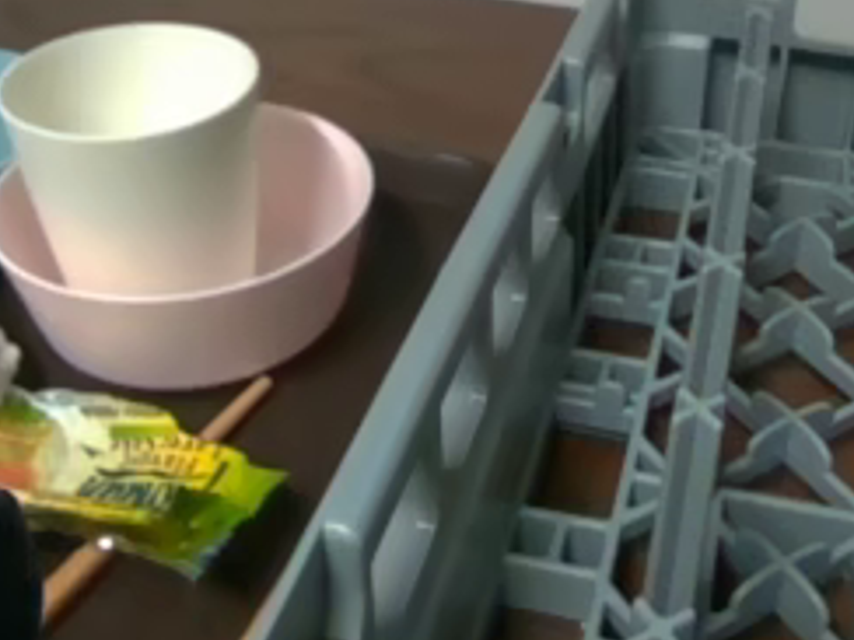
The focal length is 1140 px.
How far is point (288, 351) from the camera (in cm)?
34.9
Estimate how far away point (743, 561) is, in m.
0.289
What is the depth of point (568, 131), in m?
0.328
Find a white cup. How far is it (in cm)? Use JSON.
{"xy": [131, 99], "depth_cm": 35.9}
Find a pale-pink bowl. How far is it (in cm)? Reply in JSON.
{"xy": [190, 337], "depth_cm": 32.6}
